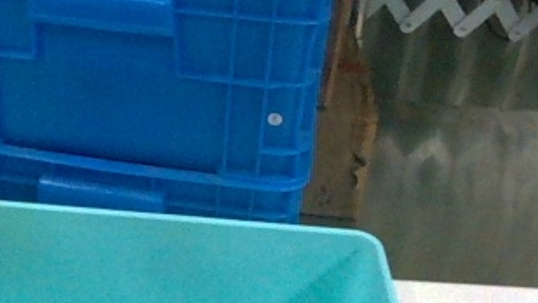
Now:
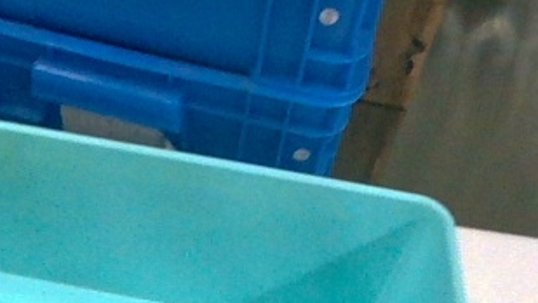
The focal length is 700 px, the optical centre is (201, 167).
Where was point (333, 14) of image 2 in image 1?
[278, 117]
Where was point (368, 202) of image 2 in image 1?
[317, 241]
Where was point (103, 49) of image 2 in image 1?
[96, 162]
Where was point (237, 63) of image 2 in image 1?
[206, 164]
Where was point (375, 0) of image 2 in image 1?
[309, 105]
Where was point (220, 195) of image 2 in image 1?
[204, 247]
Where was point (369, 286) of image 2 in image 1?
out of view
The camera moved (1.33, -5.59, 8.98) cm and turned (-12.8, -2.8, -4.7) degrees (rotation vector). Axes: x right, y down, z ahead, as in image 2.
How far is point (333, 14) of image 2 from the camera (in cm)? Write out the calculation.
Same point in image 1: (278, 117)
Lens distortion: small
With the camera's turn undone = (278, 117) rotated by (12.8, 2.8, 4.7) degrees = (328, -38)
Parallax in y = -38 − 14 = -52 px
Pixels from centre = -38 − 167 = -205 px
Depth = (focal length × move down − pixels from centre × move ahead) ÷ parallax = (700 × (-5.59) − (-205) × 8.98) ÷ (-52) = (-3913 − (-1840.9)) ÷ (-52) = -2072.1 ÷ (-52) = 39.8 cm
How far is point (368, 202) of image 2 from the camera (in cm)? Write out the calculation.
Same point in image 1: (317, 241)
Lens distortion: small
With the camera's turn undone = (317, 241) rotated by (12.8, 2.8, 4.7) degrees = (352, 95)
Parallax in y = 95 − 202 = -107 px
Pixels from centre = 95 − 167 = -72 px
Depth = (focal length × move down − pixels from centre × move ahead) ÷ parallax = (700 × (-5.59) − (-72) × 8.98) ÷ (-107) = (-3913 − (-646.56)) ÷ (-107) = -3266.44 ÷ (-107) = 30.5 cm
